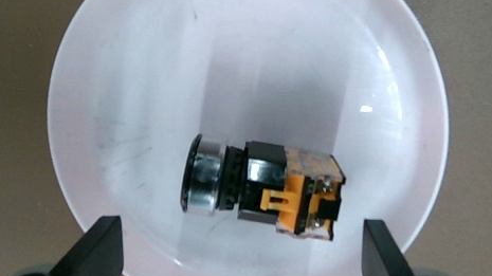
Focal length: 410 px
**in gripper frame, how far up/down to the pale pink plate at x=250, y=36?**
Up by 3.0in.

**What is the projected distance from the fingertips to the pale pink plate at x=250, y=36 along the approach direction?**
1.7in.

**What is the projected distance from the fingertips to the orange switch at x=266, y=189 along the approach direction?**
0.3in.

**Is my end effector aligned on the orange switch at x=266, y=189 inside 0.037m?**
yep

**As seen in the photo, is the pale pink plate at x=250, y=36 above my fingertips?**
Yep.

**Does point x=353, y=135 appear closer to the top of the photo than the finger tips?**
Yep.

